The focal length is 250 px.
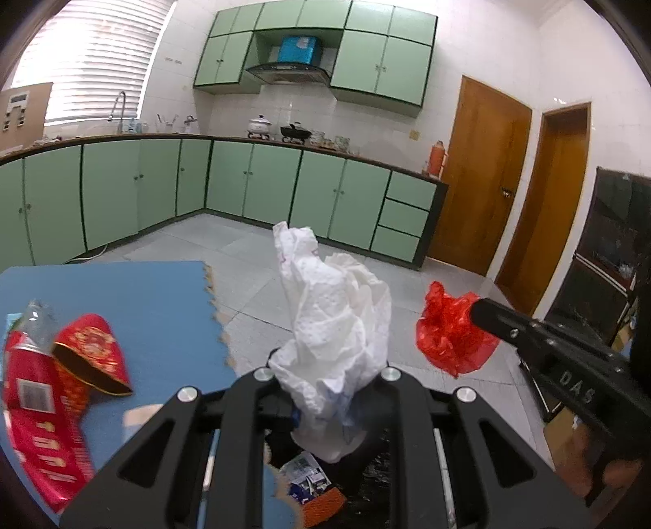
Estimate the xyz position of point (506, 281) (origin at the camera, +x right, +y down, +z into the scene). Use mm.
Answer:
(1890, 147, 2152)

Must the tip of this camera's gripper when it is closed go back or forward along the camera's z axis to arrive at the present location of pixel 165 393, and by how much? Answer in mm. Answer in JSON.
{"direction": "forward", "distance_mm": 48}

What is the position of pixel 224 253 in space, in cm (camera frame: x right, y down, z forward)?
(-69.9, -9.6, 159.7)

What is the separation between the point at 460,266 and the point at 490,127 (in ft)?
5.111

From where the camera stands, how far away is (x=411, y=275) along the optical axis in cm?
193.0

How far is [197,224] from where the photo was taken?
6.469 ft

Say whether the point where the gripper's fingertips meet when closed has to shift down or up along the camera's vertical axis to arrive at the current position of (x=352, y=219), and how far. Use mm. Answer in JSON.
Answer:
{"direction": "up", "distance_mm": 417}

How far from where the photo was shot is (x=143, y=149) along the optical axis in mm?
1242

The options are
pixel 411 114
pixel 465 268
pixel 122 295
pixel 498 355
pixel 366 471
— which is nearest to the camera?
pixel 122 295

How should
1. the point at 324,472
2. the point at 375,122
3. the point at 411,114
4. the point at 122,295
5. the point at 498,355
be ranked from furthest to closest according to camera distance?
the point at 375,122 > the point at 411,114 > the point at 498,355 > the point at 324,472 > the point at 122,295

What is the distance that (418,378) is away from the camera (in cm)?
93.8

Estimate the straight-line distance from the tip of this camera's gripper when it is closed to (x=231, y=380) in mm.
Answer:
144

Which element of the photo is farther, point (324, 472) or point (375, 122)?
point (375, 122)

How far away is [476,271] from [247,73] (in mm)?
3184

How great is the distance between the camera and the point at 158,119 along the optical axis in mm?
1664

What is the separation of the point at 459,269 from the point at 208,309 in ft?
8.379

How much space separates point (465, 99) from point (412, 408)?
2.792 meters

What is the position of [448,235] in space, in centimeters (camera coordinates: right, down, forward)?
(124.4, -32.8, 236.6)

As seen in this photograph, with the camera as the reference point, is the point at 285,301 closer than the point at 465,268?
Yes

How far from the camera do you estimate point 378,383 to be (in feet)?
0.245

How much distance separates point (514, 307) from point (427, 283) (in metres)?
0.926

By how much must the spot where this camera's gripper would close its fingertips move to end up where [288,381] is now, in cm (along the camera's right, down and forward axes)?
(-1.2, 0.1, -5.9)

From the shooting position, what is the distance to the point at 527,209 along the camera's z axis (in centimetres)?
192.2

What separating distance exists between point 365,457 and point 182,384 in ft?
1.319

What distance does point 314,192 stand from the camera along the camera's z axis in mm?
1969

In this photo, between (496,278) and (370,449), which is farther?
(496,278)

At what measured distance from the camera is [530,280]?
1.753 meters
